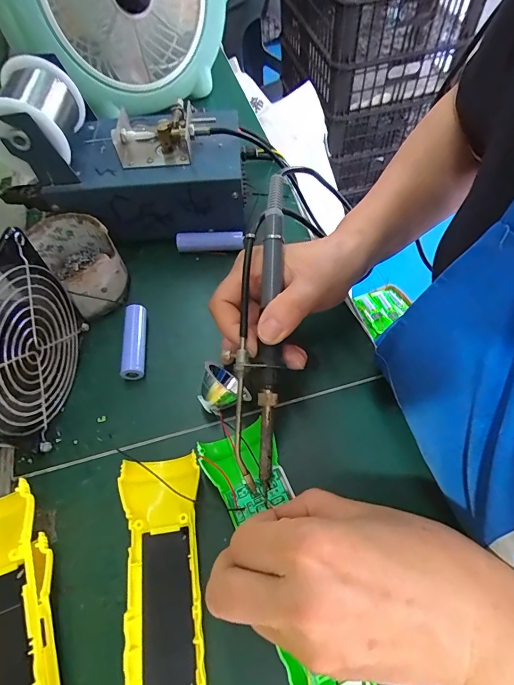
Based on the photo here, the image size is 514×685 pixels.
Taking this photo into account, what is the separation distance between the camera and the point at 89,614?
0.763ft

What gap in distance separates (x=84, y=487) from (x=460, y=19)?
1366 millimetres

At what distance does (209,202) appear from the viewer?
1.147ft

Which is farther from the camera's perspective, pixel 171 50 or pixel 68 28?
pixel 171 50

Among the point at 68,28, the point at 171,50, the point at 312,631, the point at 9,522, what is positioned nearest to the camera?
the point at 312,631

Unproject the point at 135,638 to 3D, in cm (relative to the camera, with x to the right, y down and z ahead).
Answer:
(-6.9, 16.9, 21.5)

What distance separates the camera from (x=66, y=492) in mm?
269

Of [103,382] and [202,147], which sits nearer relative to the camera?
[103,382]

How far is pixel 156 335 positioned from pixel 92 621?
0.20 m

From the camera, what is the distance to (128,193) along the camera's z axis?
13.25 inches

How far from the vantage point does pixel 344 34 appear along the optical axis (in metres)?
0.95

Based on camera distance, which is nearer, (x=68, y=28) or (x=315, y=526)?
(x=315, y=526)

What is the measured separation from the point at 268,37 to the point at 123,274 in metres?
2.51

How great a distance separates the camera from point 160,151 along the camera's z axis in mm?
354

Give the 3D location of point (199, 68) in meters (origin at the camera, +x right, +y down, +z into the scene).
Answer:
(-0.077, -0.368, 0.509)

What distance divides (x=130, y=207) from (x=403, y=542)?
1.098 feet

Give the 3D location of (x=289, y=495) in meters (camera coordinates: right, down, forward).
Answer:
(0.020, 0.097, 0.239)

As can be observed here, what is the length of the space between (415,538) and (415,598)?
0.02m

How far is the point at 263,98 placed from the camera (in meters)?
1.02

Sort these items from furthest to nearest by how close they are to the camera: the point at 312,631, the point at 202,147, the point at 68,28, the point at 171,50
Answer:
the point at 171,50, the point at 68,28, the point at 202,147, the point at 312,631

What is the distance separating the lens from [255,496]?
238 mm

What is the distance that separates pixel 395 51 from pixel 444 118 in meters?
0.93

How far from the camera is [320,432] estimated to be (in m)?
0.29
